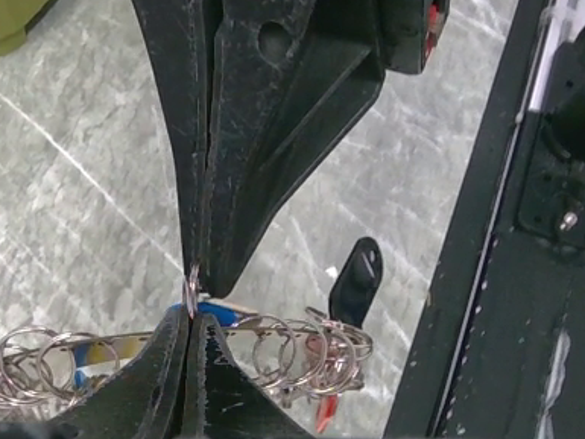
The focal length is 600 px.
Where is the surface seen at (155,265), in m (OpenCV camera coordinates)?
(-0.104, 0.035, 0.445)

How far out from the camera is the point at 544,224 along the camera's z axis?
0.49 metres

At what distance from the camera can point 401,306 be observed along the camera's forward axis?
455 millimetres

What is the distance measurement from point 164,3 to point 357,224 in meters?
0.37

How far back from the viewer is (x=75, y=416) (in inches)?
3.06

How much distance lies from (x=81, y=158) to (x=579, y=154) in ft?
1.31

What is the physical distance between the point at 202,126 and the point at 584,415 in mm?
403

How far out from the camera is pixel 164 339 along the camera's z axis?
11.7 centimetres

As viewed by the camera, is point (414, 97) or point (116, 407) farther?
point (414, 97)

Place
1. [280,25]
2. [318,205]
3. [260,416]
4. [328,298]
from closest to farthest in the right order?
1. [260,416]
2. [280,25]
3. [328,298]
4. [318,205]

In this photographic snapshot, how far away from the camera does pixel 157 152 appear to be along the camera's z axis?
48.6cm

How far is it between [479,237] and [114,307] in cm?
29.0

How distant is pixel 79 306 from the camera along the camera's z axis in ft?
1.39

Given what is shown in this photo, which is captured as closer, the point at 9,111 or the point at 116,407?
the point at 116,407

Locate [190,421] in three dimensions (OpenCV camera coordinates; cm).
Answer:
(-1.4, 2.8, 7.9)

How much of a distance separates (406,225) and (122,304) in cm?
23.0

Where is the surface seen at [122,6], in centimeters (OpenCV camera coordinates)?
(-15.8, -19.8, 54.8)

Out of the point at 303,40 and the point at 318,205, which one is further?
the point at 318,205

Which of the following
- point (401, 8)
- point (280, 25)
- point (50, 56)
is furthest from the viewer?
point (50, 56)

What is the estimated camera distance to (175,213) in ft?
1.53

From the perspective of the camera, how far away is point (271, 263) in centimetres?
45.7

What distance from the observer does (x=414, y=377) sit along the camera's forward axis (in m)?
0.44

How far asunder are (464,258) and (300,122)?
1.168 ft
